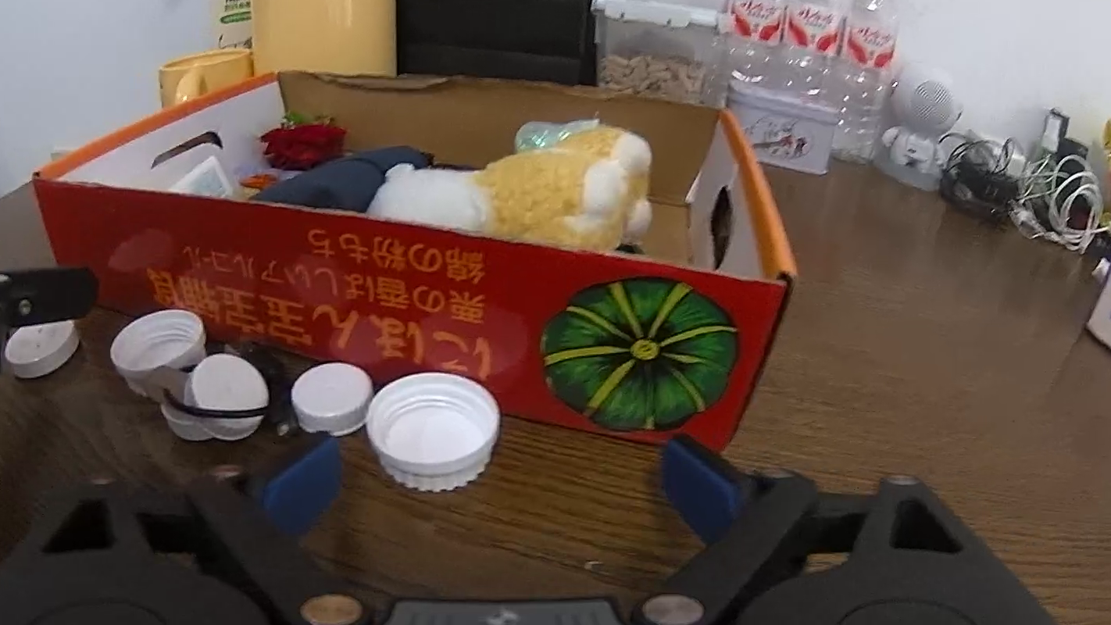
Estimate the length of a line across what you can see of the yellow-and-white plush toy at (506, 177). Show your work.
True size ≈ 11.6 cm
Edge pixels: (398, 165), (647, 193)
Size in pixels = sqrt((647 - 398)^2 + (193 - 165)^2) = 251 px
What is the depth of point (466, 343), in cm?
18.7
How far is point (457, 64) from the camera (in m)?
0.564
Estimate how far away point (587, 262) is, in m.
0.159
